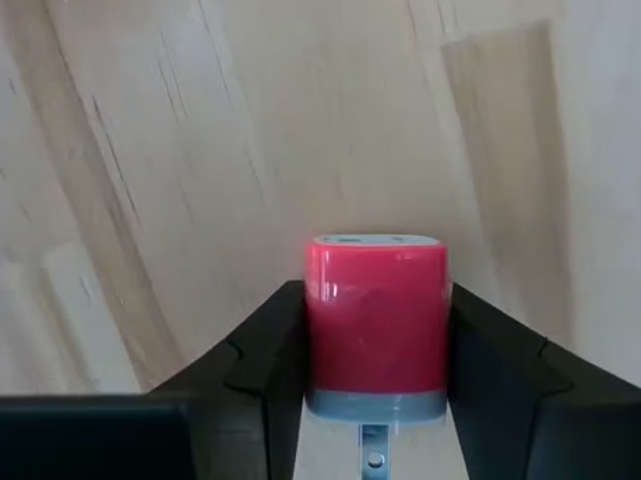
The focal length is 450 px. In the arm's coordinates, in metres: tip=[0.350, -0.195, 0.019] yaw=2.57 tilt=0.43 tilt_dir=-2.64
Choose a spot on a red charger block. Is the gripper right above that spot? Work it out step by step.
Red charger block: pixel (376, 320)
Where the gripper would land: (368, 311)
Error right in the image ≈ -0.006 m
Error up in the image ≈ 0.002 m
Image right, in the arm's axes = (cos(yaw), sin(yaw)) = (cos(2.57), sin(2.57)) = (-0.841, 0.541)
Image up, in the arm's axes = (-sin(yaw), cos(yaw)) = (-0.541, -0.841)
Move = error right × image right + error up × image up = -0.006 × (-0.841, 0.541) + 0.002 × (-0.541, -0.841) = (0.004, -0.005) m
Goal = tip + move = (0.350, -0.195) + (0.004, -0.005) = (0.354, -0.200) m
Distance to move = √(0.004² + (-0.005)²) = 0.006 m
Lined up (within 0.02 m)? 0.006 < 0.02, so yes
